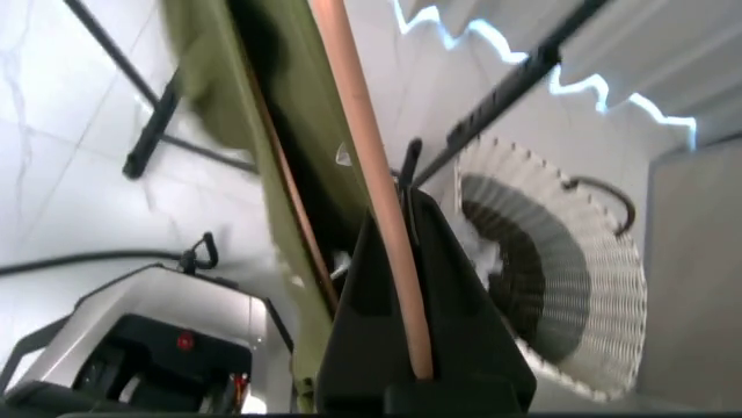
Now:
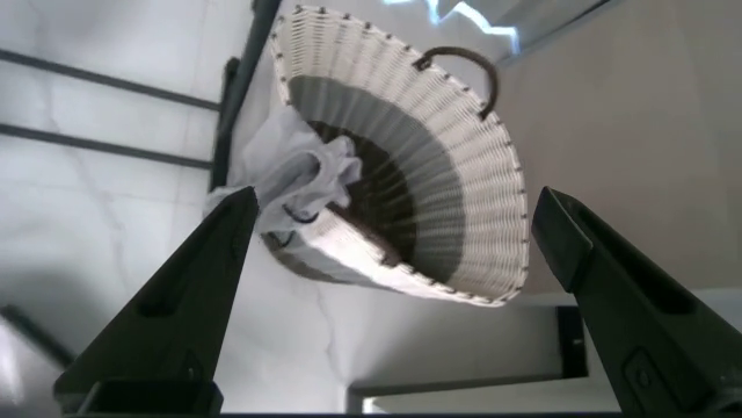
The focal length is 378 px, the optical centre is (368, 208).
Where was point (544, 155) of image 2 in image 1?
[703, 261]
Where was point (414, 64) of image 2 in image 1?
[563, 184]
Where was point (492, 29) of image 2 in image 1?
[668, 119]
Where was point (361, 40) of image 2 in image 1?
[522, 162]
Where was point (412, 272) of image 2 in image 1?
[527, 350]
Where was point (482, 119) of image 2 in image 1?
[617, 237]
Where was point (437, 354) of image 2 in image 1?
out of view
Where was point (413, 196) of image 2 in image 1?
[545, 278]
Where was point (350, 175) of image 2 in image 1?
[493, 271]
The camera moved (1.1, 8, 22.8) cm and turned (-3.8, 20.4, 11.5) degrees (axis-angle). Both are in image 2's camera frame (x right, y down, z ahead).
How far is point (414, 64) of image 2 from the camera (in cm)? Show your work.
Same point in image 1: (563, 184)
Lens distortion: small
Corrected for the turn = (563, 184) rotated by (3.8, -20.4, -11.5) degrees = (405, 140)
Disparity in y = 140 - 64 = 76 px
Pixels from centre = 140 - 208 = -68 px
Depth = (focal length * move down - pixels from centre * move ahead) / disparity = (378 * 8 - (-68) * 22.8) / 76 = (3024 - (-1550.4)) / 76 = 4574.4 / 76 = 60.2 cm
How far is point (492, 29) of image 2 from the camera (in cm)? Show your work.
Same point in image 1: (668, 119)
Lens distortion: small
Corrected for the turn = (668, 119) rotated by (3.8, -20.4, -11.5) degrees = (474, 72)
Disparity in y = 72 - 29 = 43 px
Pixels from centre = 72 - 208 = -136 px
Depth = (focal length * move down - pixels from centre * move ahead) / disparity = (378 * 8 - (-136) * 22.8) / 43 = (3024 - (-3100.8)) / 43 = 6124.8 / 43 = 142.4 cm
